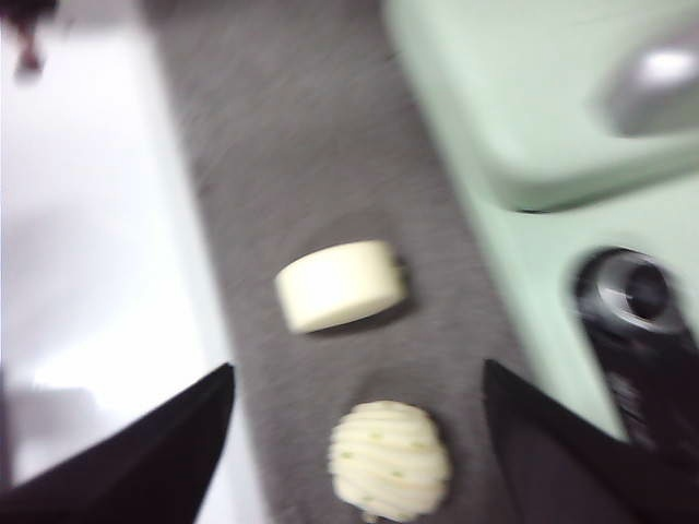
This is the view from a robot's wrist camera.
In camera coordinates, the point at <609, 498> has a depth of seven centimetres.
From where the picture was taken, the point at <62, 217> is about twenty-nine centimetres away.
The z-distance from the camera to the point at <595, 50> is twenty-three centimetres.
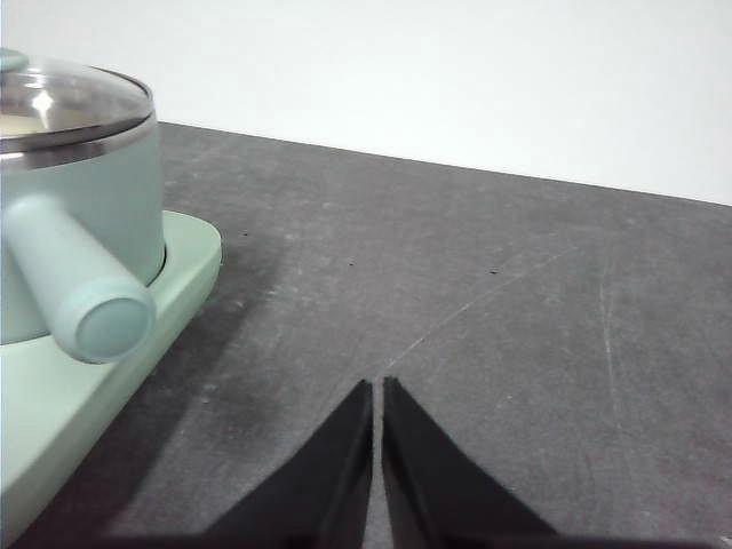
In camera coordinates, the point at <610, 114> has a depth of sixty-six centimetres.
From where the picture was taken, the point at <221, 144> is about sixty-eight centimetres away.
The z-distance from the camera to the point at <700, 329> is forty-two centimetres.
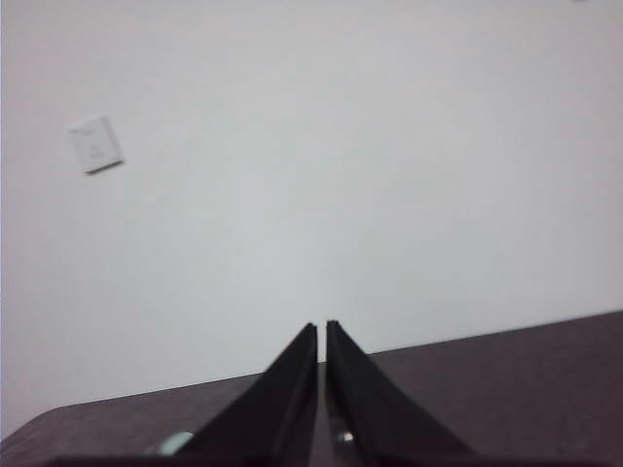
In camera coordinates, the point at <258, 96> has a depth of seventy-eight centimetres.
From where the picture was taken, the point at <406, 78> is about seventy-three centimetres away.
The z-distance from the camera to the point at <275, 292> is eighty-five centimetres.
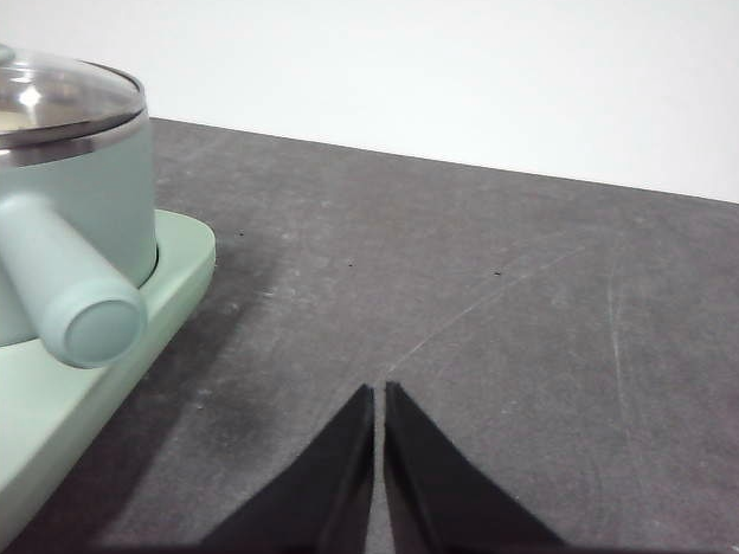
In camera coordinates, the point at <223, 530> has a depth of seven centimetres.
From where the picture was taken, the point at <117, 63> is about seventy-two centimetres away.
The z-distance from the camera to the point at <76, 480> is twenty-five centimetres.
